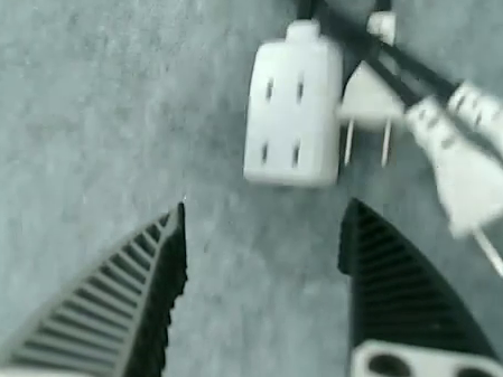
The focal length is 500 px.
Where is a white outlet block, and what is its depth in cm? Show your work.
Pixel: (296, 86)
Opposite edges: (290, 184), (296, 22)
Size in the image = sqrt((296 - 290)^2 + (184 - 22)^2) = 162 px
Physical size ≈ 6.3 cm
Depth = focal length * physical size / size in the image = 500 * 6.3 / 162 = 19.4 cm
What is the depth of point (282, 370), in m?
0.193
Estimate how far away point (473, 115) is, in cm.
16.3
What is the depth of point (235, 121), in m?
0.220
